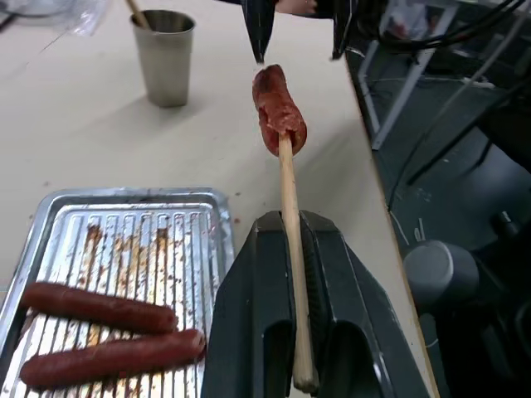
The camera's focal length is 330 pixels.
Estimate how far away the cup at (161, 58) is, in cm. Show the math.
True span: about 5.0 cm
Edges: (139, 58), (190, 58)
Apparent span = 190 - 139 = 51 px
Depth = focal length * true span / apparent span = 330 * 5.0 / 51 = 32.4 cm
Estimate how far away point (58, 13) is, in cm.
46.5
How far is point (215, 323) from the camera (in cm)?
5.9
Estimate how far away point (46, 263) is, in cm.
21.2
